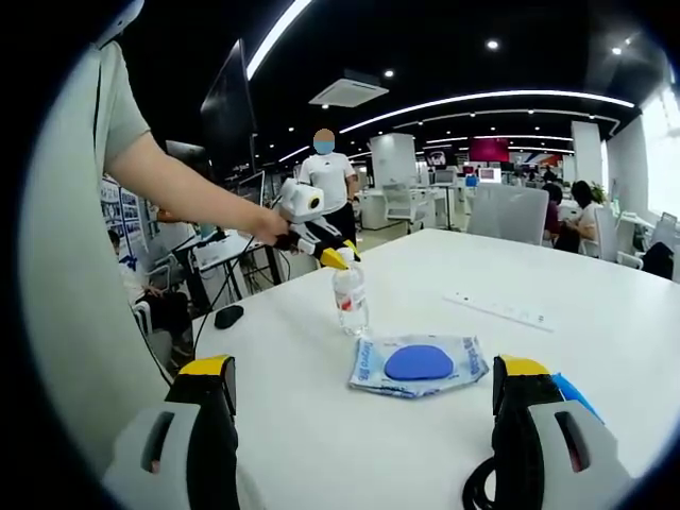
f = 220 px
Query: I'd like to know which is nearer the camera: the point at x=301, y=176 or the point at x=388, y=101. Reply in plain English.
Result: Closer: the point at x=301, y=176
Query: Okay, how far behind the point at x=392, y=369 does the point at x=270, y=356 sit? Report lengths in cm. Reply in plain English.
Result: 6cm, approximately.
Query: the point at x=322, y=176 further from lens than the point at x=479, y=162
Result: No
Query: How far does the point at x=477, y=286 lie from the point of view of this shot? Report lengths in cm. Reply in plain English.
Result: About 56cm.
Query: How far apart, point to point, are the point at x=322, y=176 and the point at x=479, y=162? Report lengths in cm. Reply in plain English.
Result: I'd say 232cm.
